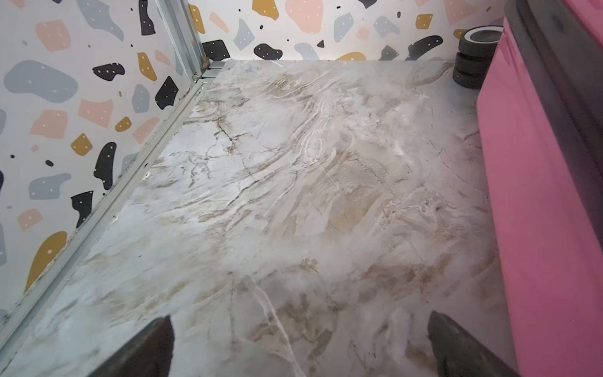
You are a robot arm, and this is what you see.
If you measured straight from the spot at pixel [323, 89] to the spot at pixel [424, 345] with a ruler, what would you get? -> Estimated: 0.291 metres.
If you measured straight from the spot at pixel [131, 246] to the spot at pixel [272, 259] with a ruler, what would you get? -> Estimated: 0.123 metres.
If you measured straight from the spot at pixel [207, 251] to the spot at pixel [178, 338] with a ruler, what would you get? -> Estimated: 0.059 metres.
Check: the spot at pixel [131, 246] nearer than 0.15 metres to camera? Write 1 for yes and 0 for no. -> 0
